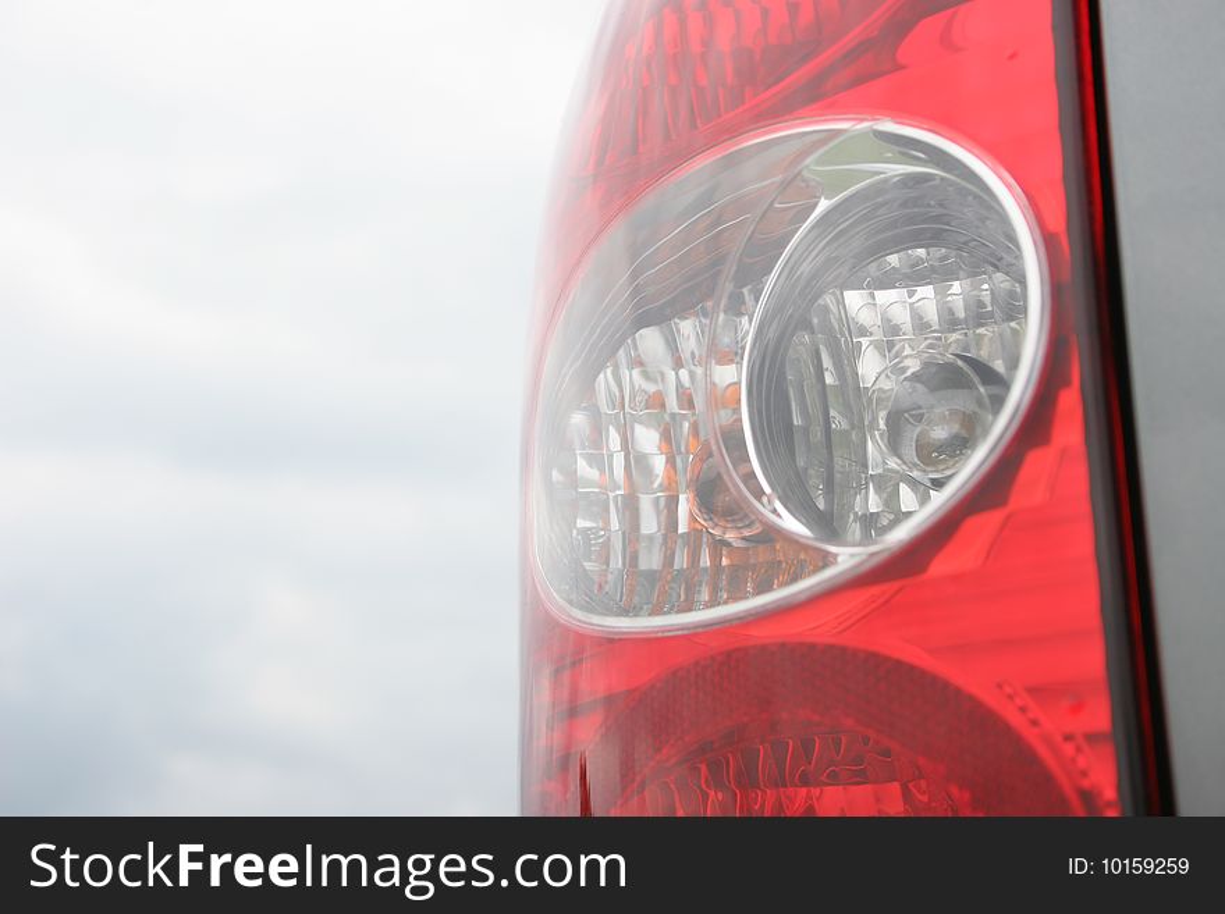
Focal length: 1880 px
<question>What distance is the reverse light lens seen at (780, 367) from the camera at in centimetres? Answer in a sentence.</question>
<answer>The camera is 43.5 centimetres from the reverse light lens seen at (780, 367).</answer>
